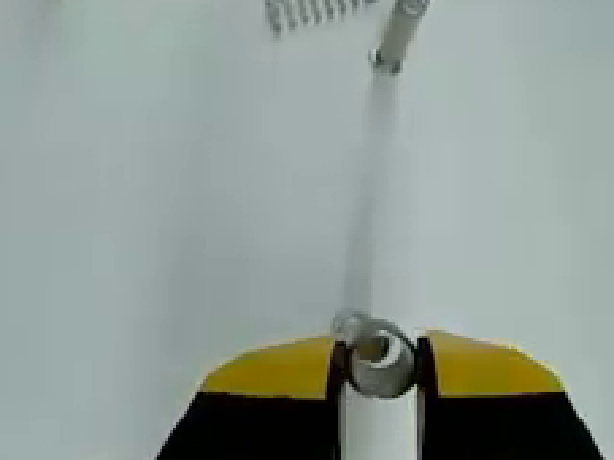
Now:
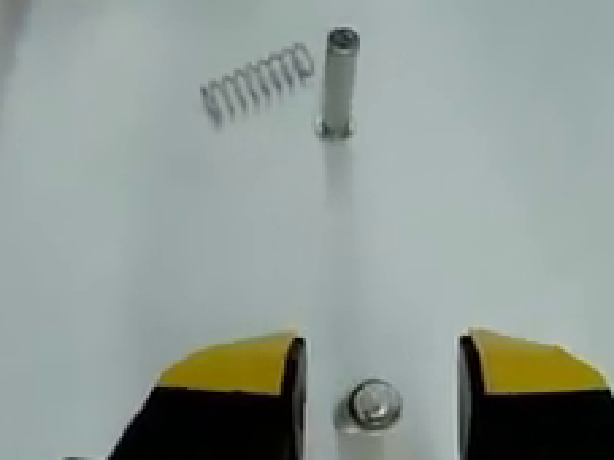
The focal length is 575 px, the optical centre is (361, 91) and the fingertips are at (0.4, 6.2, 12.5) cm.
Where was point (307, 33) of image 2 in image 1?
out of view
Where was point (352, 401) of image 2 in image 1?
[356, 336]
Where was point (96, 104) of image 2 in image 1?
out of view
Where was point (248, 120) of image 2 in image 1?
[307, 36]
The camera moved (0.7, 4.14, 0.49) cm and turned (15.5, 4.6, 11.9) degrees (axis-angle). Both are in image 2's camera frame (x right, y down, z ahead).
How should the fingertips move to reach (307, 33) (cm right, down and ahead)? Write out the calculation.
Match in image 1: out of view, so can't triangulate
Depth ≈ 27.9 cm
Right of the camera = (x - centre x) × depth / focal length = (307 - 361) × 27.9 / 575 = -2.6 cm
Down from the camera = (y - centre y) × depth / focal length = (33 - 91) × 27.9 / 575 = -2.8 cm
Offset = (right, down, depth) - fingertips = (-2.6, -2.8, 27.9) - (0.4, 6.2, 12.5) = (-3.0, -9.0, 15.4) cm
Would closing now pinch that exact spot? no
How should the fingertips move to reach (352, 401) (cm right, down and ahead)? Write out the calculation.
Match in image 1: (356, 336)
Lens distortion: too large to triangulate
Depth ≈ 17.4 cm
Right of the camera ≈ -0.3 cm
Down from the camera ≈ 10.5 cm
Offset = (right, down, depth) - fingertips = (-0.3, 10.5, 17.4) - (0.4, 6.2, 12.5) = (-0.7, 4.3, 4.9) cm
Would closing now pinch that exact spot? no
